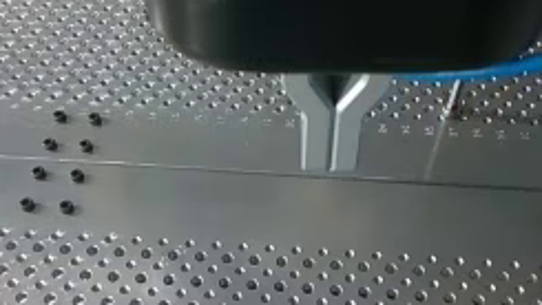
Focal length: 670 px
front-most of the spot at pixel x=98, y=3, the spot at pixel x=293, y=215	The spot at pixel x=293, y=215.
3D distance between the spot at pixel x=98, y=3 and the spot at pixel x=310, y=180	299 mm.
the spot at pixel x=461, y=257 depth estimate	500 mm.
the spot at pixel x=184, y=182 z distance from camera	538 mm.
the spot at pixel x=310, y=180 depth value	542 mm.
